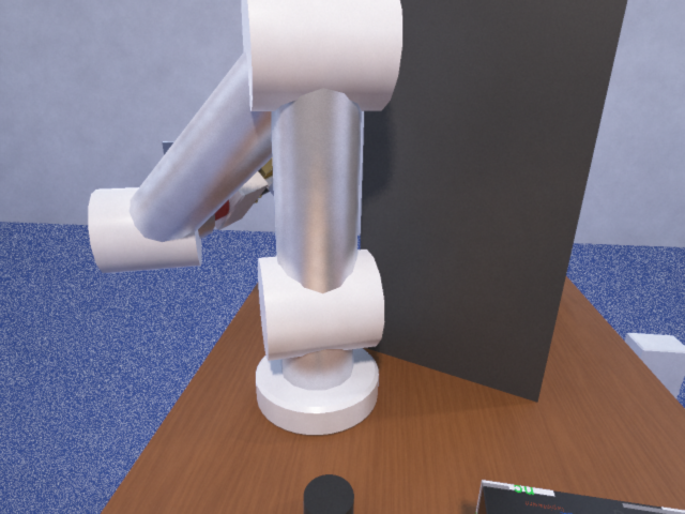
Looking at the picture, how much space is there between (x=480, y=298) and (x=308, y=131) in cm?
26.4

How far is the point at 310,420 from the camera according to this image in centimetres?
42.5

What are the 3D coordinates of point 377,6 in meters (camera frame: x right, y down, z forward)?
(0.025, -0.182, 0.318)

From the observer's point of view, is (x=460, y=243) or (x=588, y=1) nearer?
(x=588, y=1)

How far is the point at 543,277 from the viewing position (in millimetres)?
439

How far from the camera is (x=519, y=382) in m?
0.488

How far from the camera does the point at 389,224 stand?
504 millimetres

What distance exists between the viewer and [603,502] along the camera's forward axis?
265mm

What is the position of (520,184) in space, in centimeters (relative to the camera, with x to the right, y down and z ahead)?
(17.2, -7.0, 42.1)

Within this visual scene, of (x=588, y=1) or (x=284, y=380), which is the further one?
(x=284, y=380)

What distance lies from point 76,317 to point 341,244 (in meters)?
2.495

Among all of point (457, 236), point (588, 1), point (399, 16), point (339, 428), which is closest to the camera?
point (399, 16)

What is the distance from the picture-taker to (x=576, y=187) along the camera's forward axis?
0.399 meters

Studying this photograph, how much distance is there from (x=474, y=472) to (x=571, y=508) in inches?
5.66

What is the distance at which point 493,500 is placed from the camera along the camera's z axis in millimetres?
265

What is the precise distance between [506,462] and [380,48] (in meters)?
0.378

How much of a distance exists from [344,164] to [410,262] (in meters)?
0.181

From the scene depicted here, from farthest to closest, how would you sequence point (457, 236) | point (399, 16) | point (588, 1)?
1. point (457, 236)
2. point (588, 1)
3. point (399, 16)

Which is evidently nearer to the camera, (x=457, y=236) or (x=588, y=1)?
(x=588, y=1)

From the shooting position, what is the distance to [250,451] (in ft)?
1.365

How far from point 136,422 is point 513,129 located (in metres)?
1.744

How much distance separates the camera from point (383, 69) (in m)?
0.333

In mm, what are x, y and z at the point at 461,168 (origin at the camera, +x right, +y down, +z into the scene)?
(121, -90, 444)
